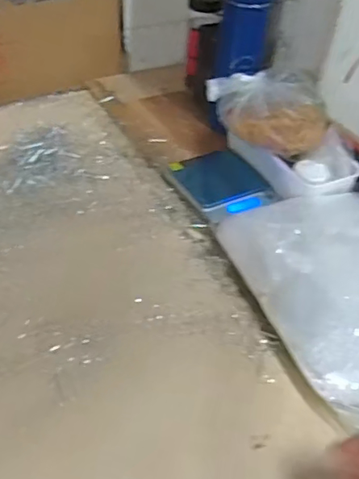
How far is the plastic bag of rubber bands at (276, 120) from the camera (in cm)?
66.0
